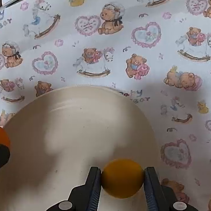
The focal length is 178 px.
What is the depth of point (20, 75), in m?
0.209
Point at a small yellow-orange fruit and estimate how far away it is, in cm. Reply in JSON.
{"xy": [122, 178], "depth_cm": 11.2}
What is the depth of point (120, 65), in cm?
22.0
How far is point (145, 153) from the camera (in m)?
0.146
